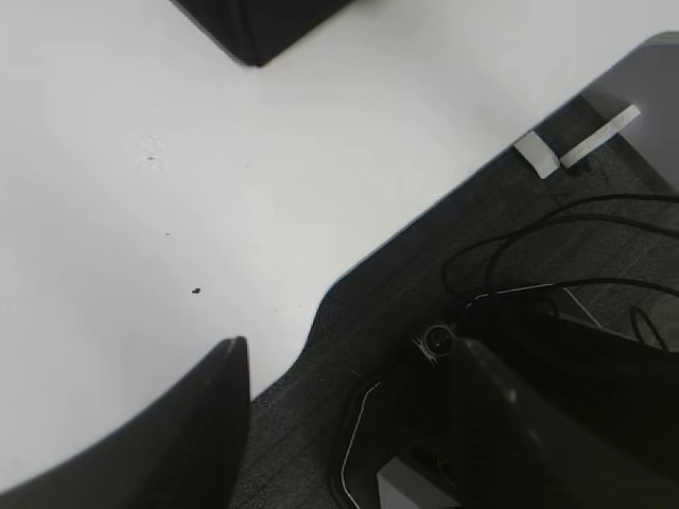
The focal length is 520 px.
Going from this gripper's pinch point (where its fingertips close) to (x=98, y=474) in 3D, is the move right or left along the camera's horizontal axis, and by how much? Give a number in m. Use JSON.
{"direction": "left", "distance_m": 0.034}

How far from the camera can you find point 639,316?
117.7 cm

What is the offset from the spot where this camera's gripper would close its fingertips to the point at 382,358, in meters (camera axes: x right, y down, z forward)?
(0.082, 0.220, 0.983)

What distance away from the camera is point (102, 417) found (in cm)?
30.0

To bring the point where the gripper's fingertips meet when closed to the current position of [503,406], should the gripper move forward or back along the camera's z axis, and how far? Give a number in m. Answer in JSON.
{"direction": "back", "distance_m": 0.032}

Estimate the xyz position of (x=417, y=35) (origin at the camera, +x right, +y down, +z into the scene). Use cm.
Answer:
(5.6, -15.3, 39.3)

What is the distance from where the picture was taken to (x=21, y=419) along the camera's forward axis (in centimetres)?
29.8

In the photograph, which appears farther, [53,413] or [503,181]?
[503,181]

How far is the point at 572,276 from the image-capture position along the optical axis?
1.19 m

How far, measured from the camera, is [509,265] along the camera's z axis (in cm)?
119.0

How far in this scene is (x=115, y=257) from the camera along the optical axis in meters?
0.33

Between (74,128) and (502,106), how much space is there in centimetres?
29.8

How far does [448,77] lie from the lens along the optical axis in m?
0.38

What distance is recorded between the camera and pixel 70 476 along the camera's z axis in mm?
67

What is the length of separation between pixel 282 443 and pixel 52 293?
81.6 cm

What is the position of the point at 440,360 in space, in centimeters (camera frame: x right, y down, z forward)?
(19.7, 24.1, 104.6)

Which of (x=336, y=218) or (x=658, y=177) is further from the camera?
(x=658, y=177)

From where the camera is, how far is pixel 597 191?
1.26 meters

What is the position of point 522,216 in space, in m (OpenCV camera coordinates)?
(0.422, -0.054, 1.225)

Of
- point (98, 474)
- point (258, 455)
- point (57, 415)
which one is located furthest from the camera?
point (258, 455)

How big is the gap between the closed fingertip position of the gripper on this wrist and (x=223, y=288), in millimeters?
220

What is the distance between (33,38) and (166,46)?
0.09 m

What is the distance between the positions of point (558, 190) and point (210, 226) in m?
1.10

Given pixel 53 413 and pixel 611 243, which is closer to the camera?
pixel 53 413

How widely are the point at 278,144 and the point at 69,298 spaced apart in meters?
0.16

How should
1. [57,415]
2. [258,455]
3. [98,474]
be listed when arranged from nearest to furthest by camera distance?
[98,474] < [57,415] < [258,455]
